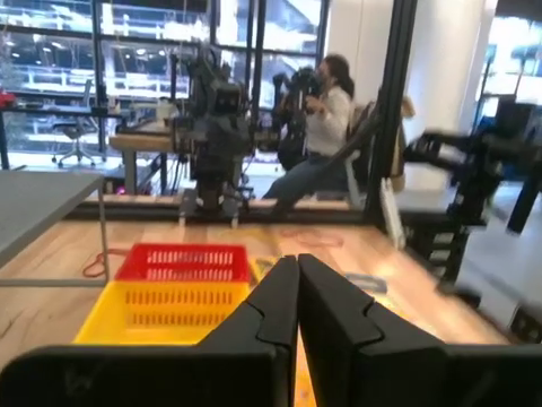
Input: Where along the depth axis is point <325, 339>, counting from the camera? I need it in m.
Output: Close to 0.07 meters.
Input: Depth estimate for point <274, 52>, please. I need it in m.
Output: Roughly 3.99 meters from the viewpoint.
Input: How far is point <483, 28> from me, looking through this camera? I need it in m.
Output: 3.69 meters.
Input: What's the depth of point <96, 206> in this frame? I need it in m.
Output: Point <96, 206> sits about 0.77 meters away.
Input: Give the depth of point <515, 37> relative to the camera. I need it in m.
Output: It's roughly 3.99 meters from the lens.
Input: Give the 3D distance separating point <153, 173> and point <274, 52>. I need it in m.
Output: It's about 2.02 meters.
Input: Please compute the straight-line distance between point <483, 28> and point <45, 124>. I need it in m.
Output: Around 4.64 meters, point to point.
